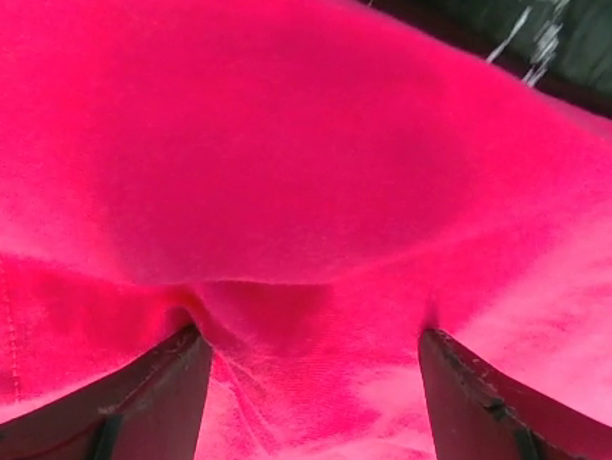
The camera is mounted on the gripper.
The real-world distance between the spot at pixel (290, 336) and the spot at pixel (450, 365) is approximately 4.1 centimetres.
The spot at pixel (107, 391) sits 9.2 centimetres from the camera.
As the crow flies, the spot at pixel (581, 335) to the spot at pixel (81, 6) is 14.0 centimetres.
A straight line from the spot at pixel (107, 391) to the spot at pixel (475, 385) would be 6.4 centimetres long.
The spot at pixel (290, 336) sits 13.9 centimetres from the camera.
In this image, the depth of the spot at pixel (581, 335) is roughly 14.7 centimetres.
The spot at pixel (475, 385) sits 9.8 centimetres from the camera.
